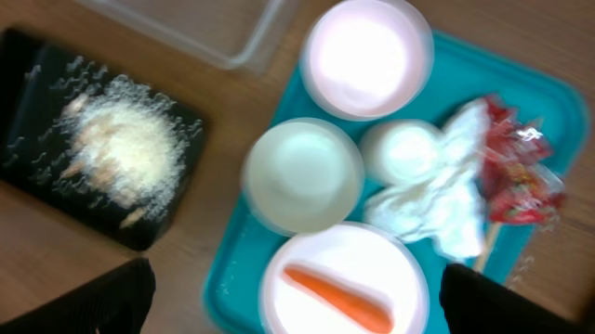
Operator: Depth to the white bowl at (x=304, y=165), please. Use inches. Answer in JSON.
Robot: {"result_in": 13.9}
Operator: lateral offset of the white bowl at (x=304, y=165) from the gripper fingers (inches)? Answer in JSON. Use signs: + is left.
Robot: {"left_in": -0.3}
